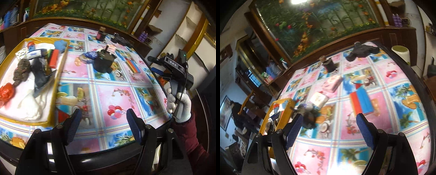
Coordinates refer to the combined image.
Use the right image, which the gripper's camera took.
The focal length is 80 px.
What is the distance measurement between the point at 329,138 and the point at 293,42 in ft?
5.110

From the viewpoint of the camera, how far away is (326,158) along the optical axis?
0.170m

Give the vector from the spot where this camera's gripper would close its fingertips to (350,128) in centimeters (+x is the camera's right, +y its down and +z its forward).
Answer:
(5.5, 5.7, 7.2)

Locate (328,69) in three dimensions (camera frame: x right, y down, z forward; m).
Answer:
(-0.005, -0.127, 0.438)

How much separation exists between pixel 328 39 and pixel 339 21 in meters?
0.362

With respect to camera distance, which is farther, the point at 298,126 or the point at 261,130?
the point at 261,130

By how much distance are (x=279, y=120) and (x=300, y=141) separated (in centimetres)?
18.1

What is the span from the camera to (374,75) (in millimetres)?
278

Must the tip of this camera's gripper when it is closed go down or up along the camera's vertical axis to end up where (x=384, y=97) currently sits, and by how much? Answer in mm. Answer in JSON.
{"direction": "up", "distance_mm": 24}

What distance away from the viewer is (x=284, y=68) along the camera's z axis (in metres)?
1.555

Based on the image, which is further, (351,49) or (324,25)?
(324,25)

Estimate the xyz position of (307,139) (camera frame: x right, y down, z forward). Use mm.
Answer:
(-73, 151, 238)

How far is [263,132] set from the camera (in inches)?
14.25

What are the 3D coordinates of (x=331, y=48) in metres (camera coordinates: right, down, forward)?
(0.036, -0.681, 1.167)

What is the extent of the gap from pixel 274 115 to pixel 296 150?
0.762ft

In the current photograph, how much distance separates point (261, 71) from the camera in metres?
1.667

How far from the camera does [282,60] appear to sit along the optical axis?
1.458 metres

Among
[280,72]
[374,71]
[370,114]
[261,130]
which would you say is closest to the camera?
[370,114]

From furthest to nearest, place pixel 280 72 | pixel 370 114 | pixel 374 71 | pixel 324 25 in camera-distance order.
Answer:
pixel 280 72, pixel 324 25, pixel 374 71, pixel 370 114

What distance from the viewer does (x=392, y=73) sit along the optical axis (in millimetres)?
237

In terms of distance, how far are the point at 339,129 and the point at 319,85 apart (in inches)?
10.18

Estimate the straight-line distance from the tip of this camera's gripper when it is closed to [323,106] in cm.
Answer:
17.6

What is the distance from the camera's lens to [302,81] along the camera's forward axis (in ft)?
1.829

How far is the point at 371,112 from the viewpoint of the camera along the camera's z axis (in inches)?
7.90

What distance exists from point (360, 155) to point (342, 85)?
26.1cm

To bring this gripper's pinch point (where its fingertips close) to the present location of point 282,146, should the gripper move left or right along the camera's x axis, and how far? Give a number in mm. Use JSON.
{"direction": "left", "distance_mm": 40}
